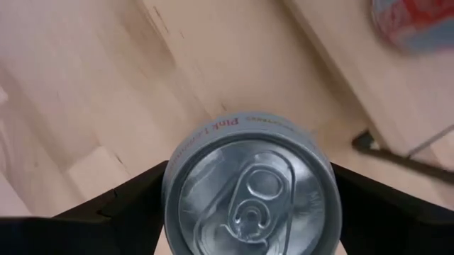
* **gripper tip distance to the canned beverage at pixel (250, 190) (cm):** 3
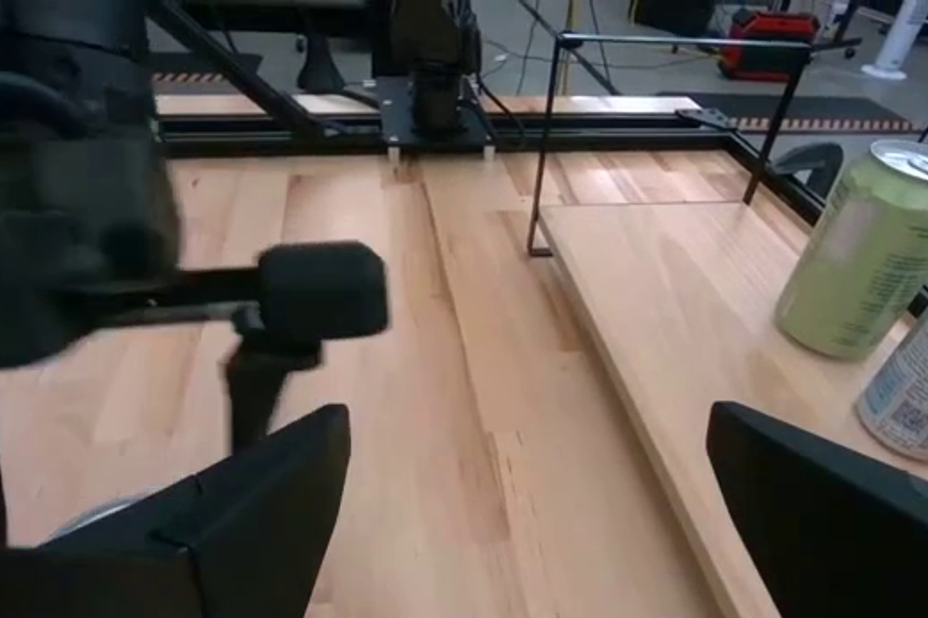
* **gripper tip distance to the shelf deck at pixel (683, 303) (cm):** 32
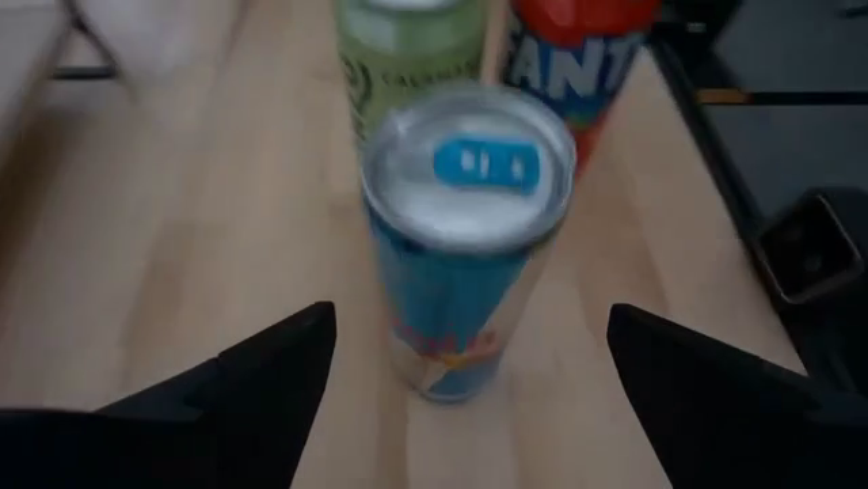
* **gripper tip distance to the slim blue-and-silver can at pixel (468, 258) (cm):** 2
